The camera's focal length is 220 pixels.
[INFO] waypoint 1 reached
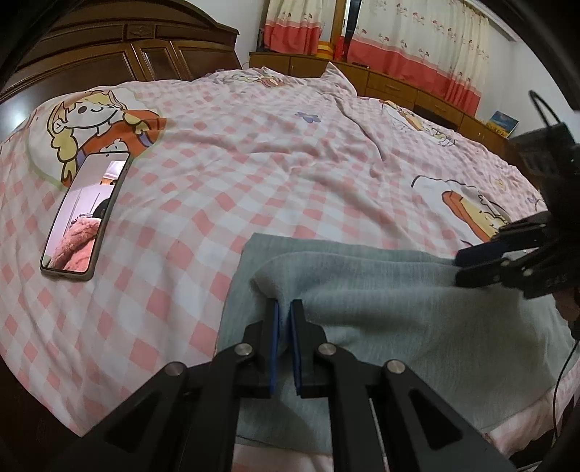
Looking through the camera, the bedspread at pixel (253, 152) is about 11.2 inches away.
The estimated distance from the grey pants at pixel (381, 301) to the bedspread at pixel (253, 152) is 9.8 inches.
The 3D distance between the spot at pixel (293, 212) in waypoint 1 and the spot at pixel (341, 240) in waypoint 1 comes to 1.9 inches.
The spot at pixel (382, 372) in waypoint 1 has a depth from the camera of 2.5 inches.
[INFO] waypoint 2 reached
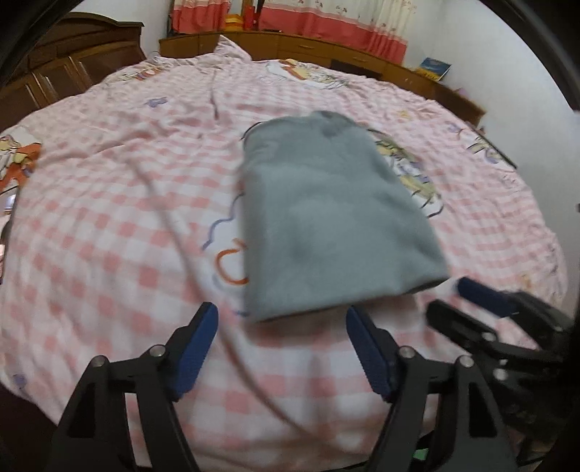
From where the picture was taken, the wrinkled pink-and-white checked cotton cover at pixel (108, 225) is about 6.2 inches away.
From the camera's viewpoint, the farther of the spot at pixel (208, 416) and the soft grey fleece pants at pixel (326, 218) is the soft grey fleece pants at pixel (326, 218).
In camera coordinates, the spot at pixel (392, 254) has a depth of 6.0 inches.
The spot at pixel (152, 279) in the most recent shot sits 5.6 inches from the camera.
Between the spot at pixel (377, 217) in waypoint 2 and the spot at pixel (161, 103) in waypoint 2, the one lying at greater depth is the spot at pixel (161, 103) in waypoint 2.
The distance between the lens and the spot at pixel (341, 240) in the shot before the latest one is 6.7 inches.
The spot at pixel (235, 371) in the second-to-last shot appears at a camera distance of 2.5 inches.
